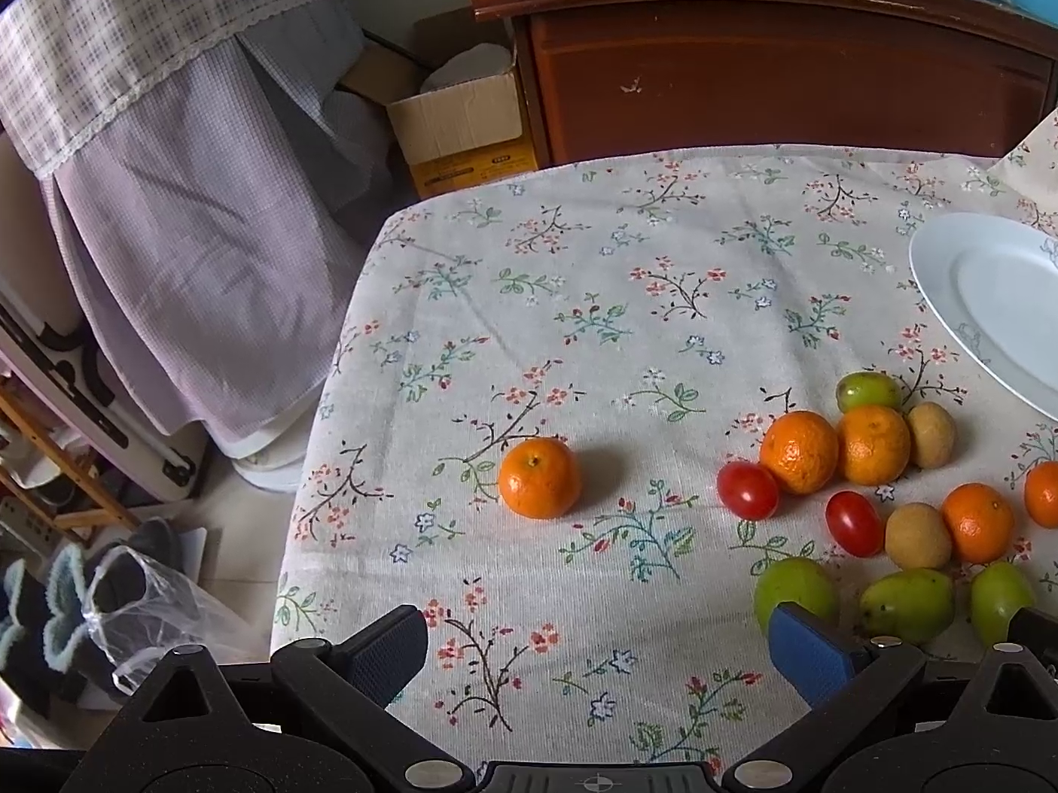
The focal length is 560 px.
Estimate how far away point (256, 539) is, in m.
0.647
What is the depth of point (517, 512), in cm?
22.1
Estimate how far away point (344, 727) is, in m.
0.070
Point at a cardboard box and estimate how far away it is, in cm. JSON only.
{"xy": [467, 133], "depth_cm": 45.4}
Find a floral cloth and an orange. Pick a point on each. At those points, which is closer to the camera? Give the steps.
Floral cloth: at (642, 310), depth ≈ 29.6 cm
Orange: at (801, 442), depth ≈ 20.4 cm
Depths: 20.4 < 29.6
Answer: orange
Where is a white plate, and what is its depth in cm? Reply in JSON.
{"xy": [1035, 314], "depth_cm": 26.5}
